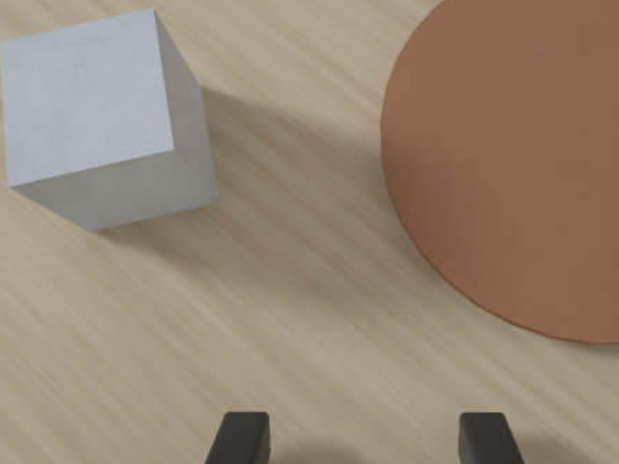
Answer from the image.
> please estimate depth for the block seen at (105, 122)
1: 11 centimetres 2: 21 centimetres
1
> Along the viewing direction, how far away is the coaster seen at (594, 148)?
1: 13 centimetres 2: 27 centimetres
1
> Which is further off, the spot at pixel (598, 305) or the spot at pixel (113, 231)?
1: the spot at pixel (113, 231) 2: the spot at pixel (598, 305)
1
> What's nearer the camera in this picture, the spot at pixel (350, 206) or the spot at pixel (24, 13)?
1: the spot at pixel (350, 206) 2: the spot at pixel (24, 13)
1
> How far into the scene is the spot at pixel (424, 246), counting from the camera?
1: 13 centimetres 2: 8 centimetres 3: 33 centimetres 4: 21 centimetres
1
